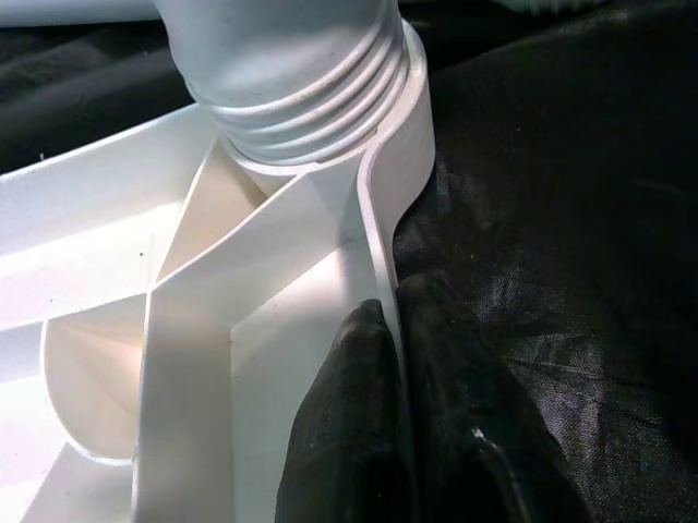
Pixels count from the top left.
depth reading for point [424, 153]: 5.1 inches
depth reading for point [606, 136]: 5.1 inches
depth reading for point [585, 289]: 4.4 inches
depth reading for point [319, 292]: 5.5 inches
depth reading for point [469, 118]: 5.6 inches
